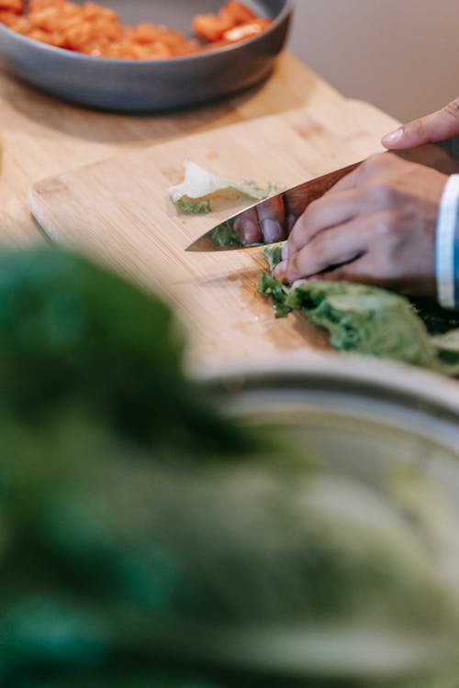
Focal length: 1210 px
Input: Is the separation between the knife located at 291,207 and the camera under 1000 millimetres? Reply YES or NO.
Output: YES
Input: Estimate the distance between the camera and the cutting board located at 161,235. Tell me briefly.
Output: Somewhere near 885 millimetres.
Input: Is point 319,130 farther from the camera than point 125,15, or is it the other way around? Tell me briefly.
Output: Point 125,15 is deeper.
Input: Distance from camera to the green vegetable scrap located at 211,190: does it exceed 370 millimetres? Reply YES or NO.
Output: YES
Input: What's the distance from my viewpoint to point 386,480? Tell me briefly.
Output: It's about 540 millimetres away.
Input: Checking: how far is point 132,230 from my camera right now? Tell me briefly.
Output: Roughly 884 millimetres from the viewpoint.
